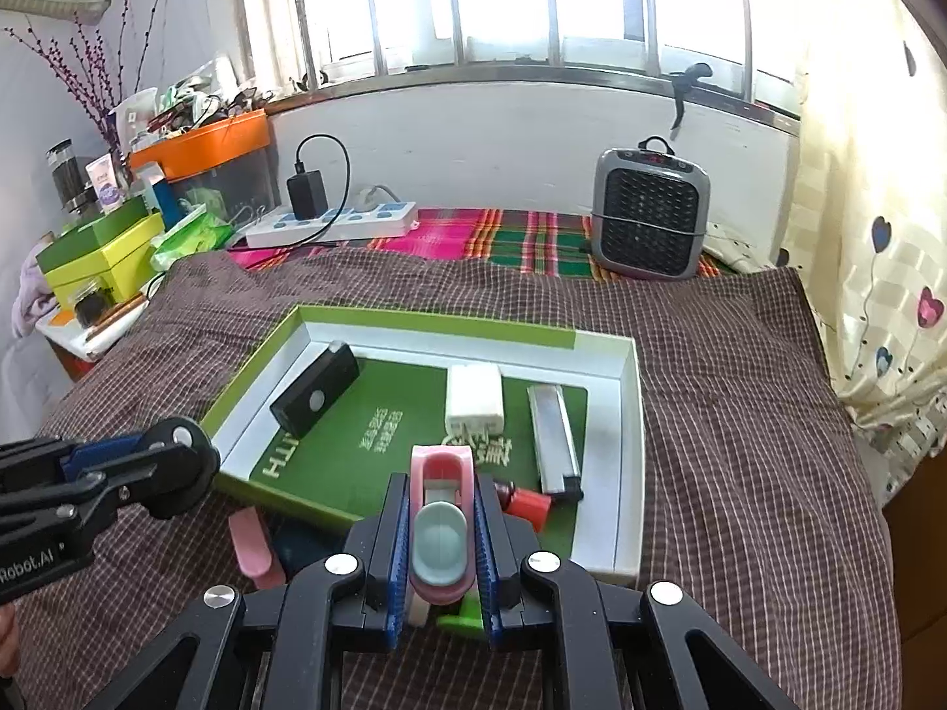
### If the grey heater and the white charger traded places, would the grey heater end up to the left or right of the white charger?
left

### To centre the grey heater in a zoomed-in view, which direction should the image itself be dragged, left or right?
left

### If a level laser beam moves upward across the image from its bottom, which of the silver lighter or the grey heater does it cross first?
the silver lighter

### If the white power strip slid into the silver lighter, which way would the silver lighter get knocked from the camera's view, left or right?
right

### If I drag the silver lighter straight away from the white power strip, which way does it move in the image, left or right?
right

